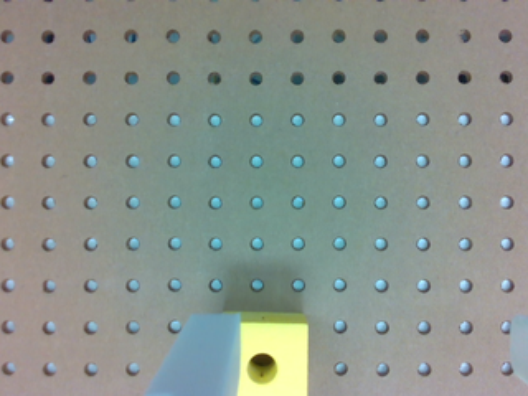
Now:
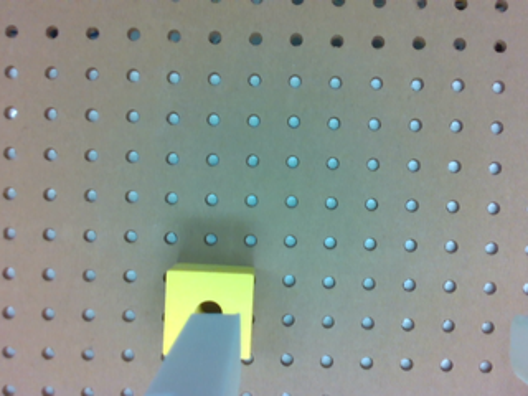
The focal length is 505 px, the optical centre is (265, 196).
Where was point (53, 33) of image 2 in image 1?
[91, 79]
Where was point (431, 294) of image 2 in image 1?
[489, 336]
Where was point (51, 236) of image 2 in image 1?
[93, 288]
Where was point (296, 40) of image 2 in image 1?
[338, 78]
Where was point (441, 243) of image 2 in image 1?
[497, 282]
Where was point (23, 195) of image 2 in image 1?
[63, 246]
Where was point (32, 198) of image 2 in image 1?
[72, 249]
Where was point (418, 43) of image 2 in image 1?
[463, 77]
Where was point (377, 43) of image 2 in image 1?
[421, 79]
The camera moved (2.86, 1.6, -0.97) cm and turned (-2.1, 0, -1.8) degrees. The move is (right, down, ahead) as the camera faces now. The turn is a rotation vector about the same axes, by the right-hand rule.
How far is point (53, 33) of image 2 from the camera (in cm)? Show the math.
Same point in image 1: (91, 79)
Lens distortion: small
Without the rotation = (91, 79) rotated by (2.1, 0, 1.8) degrees = (93, 54)
Shift in x = 93 - 53 = 40 px
Pixels from centre = 93 - 265 = -172 px
Depth = (focal length · move right - pixels from centre · move ahead) / shift = (505 · 2.86 - (-172) · (-0.97)) / 40 = (1444.3 - 166.84) / 40 = 1277.46 / 40 = 31.9 cm
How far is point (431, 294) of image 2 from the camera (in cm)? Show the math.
Same point in image 1: (489, 336)
Lens distortion: small
Without the rotation = (489, 336) rotated by (2.1, 0, 1.8) degrees = (483, 323)
Shift in x = 483 - 431 = 52 px
Pixels from centre = 483 - 265 = 218 px
Depth = (focal length · move right - pixels from centre · move ahead) / shift = (505 · 2.86 - 218 · (-0.97)) / 52 = (1444.3 - (-211.46)) / 52 = 1655.76 / 52 = 31.8 cm
